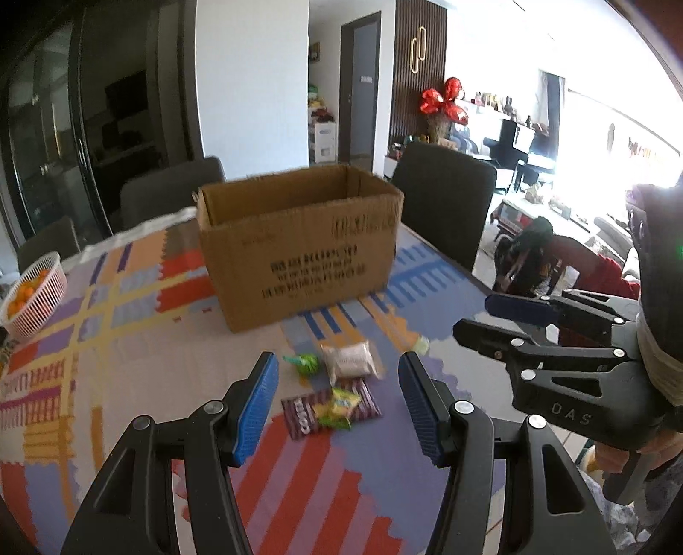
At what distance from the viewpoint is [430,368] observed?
29.3 centimetres

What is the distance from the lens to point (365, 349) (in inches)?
11.35

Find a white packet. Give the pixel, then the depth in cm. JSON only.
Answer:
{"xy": [348, 360], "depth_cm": 27.2}

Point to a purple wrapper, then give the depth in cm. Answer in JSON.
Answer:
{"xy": [299, 414], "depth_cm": 24.3}

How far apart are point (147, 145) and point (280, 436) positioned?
348.7 cm

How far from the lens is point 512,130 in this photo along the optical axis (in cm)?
257.3

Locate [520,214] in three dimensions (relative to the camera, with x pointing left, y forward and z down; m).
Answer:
(-1.426, 1.632, -0.598)

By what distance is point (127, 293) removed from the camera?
374mm

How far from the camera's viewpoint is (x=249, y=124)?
115.1 cm

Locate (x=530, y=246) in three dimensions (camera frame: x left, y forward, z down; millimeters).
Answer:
(-478, 518, -109)

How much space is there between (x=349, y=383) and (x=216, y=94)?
1.44 metres

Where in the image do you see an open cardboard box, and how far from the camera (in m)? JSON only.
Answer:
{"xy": [299, 252], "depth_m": 0.282}

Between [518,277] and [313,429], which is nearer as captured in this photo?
[313,429]

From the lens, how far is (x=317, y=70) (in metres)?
3.01

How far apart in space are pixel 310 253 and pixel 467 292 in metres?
0.27

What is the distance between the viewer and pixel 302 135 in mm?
1332

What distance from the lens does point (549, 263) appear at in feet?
1.80

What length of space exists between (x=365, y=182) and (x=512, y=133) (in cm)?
388.8

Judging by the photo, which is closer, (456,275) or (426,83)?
(456,275)

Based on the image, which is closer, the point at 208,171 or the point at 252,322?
the point at 252,322

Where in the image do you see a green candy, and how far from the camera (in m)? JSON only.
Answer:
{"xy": [307, 363], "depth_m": 0.271}

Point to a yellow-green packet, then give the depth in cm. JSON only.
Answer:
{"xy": [337, 406], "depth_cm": 23.5}
